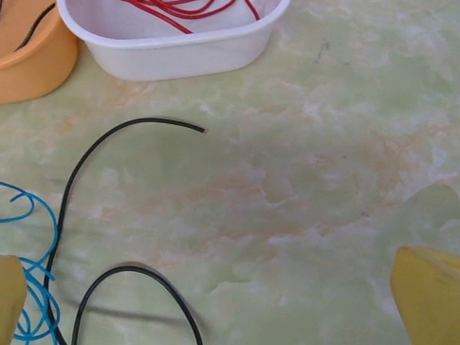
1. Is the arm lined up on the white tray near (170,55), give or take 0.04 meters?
Yes.
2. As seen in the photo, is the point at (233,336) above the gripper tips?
No.
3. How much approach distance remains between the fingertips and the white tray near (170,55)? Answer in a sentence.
The fingertips would draw even with the white tray near (170,55) after a forward move of 0.178 meters.
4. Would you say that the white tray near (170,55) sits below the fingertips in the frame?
No.
